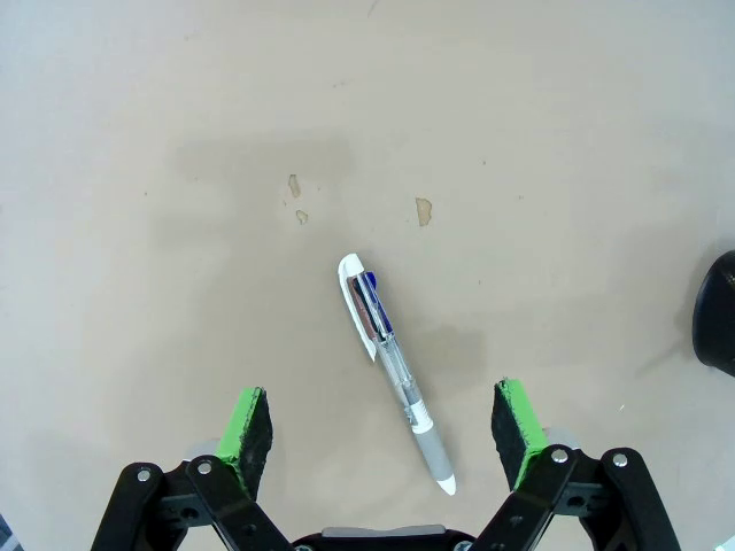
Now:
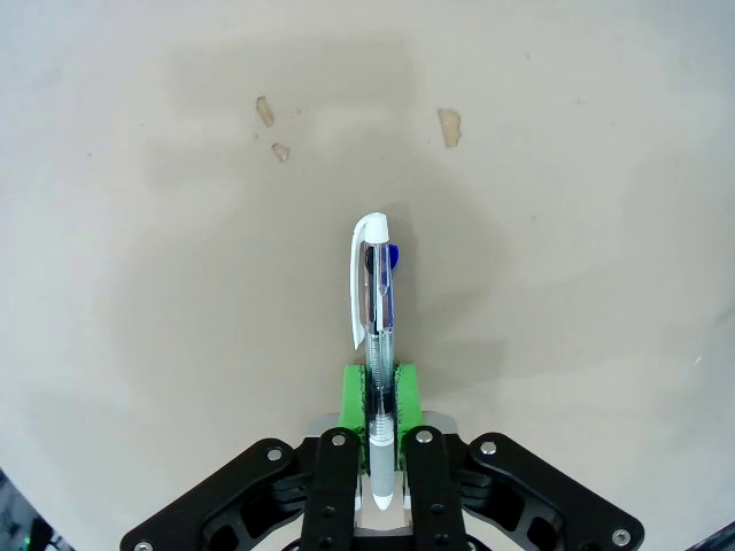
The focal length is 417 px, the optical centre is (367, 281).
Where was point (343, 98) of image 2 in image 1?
[351, 183]
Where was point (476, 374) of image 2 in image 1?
[433, 403]
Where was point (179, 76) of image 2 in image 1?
[232, 148]
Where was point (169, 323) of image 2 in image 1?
[190, 341]
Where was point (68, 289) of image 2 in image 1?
[103, 303]
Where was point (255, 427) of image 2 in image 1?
hidden
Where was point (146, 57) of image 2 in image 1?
[207, 128]
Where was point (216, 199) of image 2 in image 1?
[248, 246]
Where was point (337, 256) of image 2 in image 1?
[334, 299]
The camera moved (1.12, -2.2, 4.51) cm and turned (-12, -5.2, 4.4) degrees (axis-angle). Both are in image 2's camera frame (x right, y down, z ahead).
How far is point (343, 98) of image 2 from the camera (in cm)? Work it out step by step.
Same point in image 1: (351, 183)
Lens distortion: too large to triangulate
Estimated depth ≈ 11.9 cm
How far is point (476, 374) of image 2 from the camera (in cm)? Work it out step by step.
Same point in image 1: (433, 403)
Lens distortion: small
Without the rotation = (433, 403) rotated by (12, 5.2, -4.4) degrees = (475, 307)
Shift in y = 307 - 374 = -67 px
Pixels from centre = 307 - 281 = 26 px
Depth = (focal length · move down - pixels from centre · move ahead) / shift = (417 · (-2.2) - 26 · 4.51) / (-67) = (-917.4 - 117.26) / (-67) = -1034.66 / (-67) = 15.4 cm
